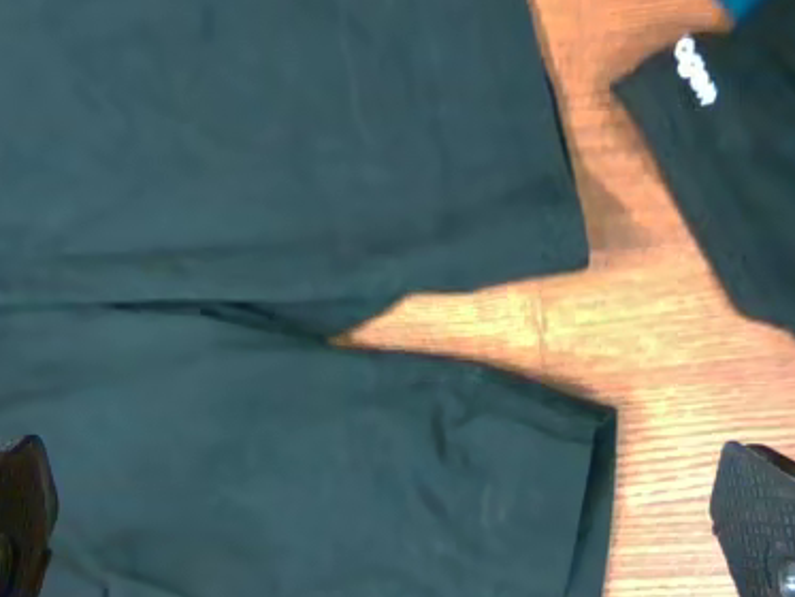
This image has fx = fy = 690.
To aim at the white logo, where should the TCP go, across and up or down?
Correction is 122 mm right and 8 mm up.
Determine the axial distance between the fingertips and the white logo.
Approx. 215 mm.
